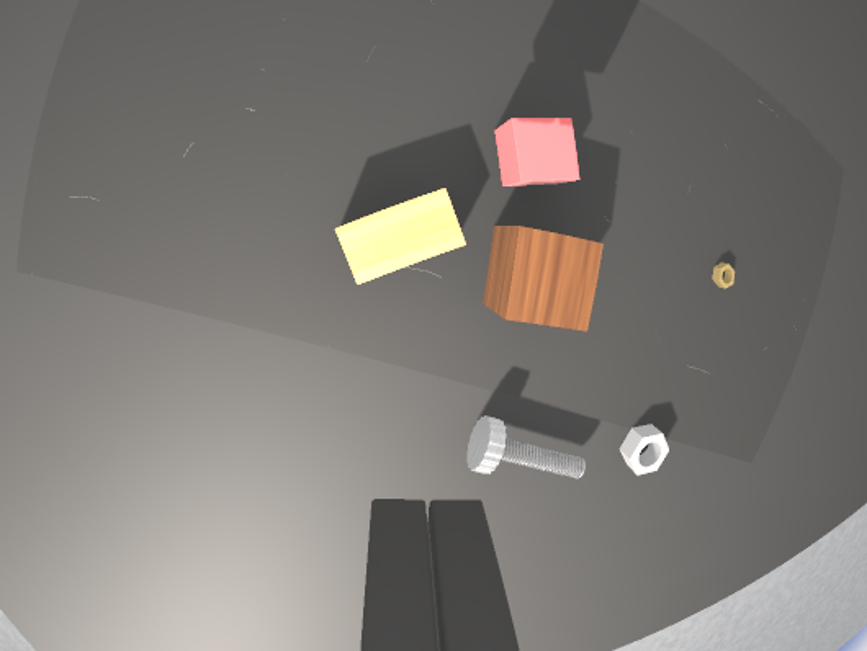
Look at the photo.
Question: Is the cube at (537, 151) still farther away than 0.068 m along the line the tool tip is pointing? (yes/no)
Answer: Yes

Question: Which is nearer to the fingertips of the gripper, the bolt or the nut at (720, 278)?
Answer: The bolt

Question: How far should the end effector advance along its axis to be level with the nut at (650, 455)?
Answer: About 0.114 m

